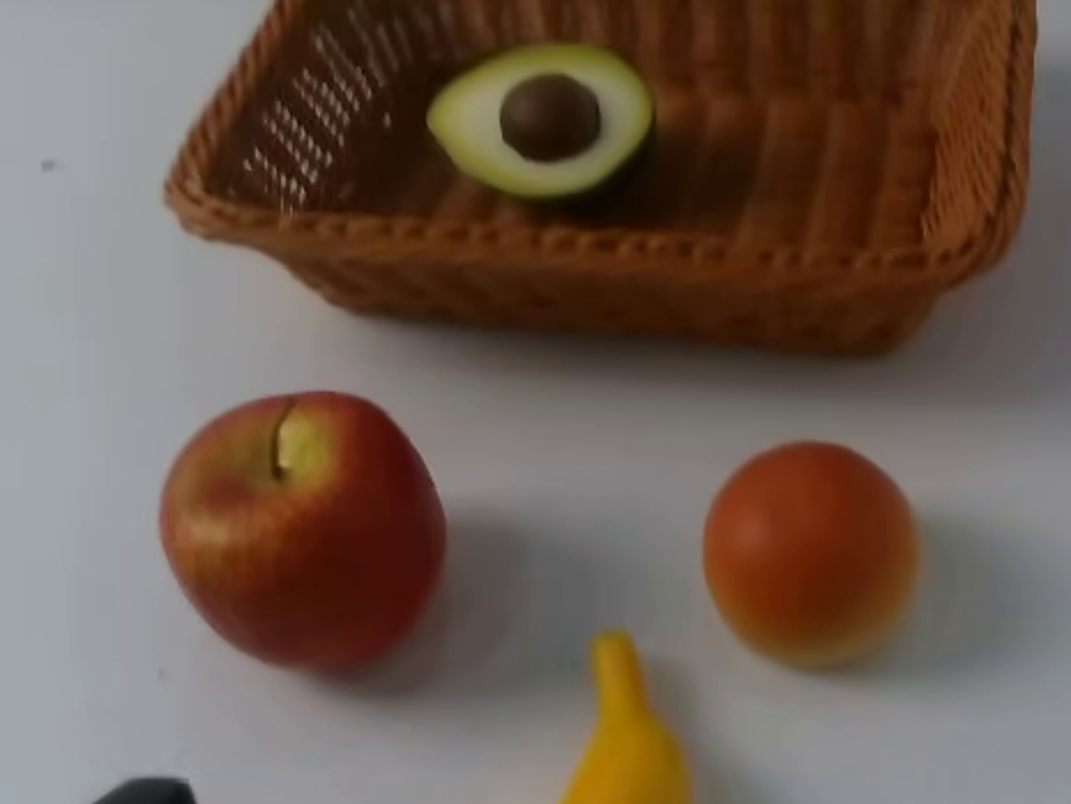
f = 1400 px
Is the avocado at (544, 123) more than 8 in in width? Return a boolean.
false
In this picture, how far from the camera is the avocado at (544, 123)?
Its depth is about 53.9 cm.
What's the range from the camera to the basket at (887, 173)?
Roughly 56.7 cm from the viewpoint.
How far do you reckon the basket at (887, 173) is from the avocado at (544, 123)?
Around 13.9 cm.
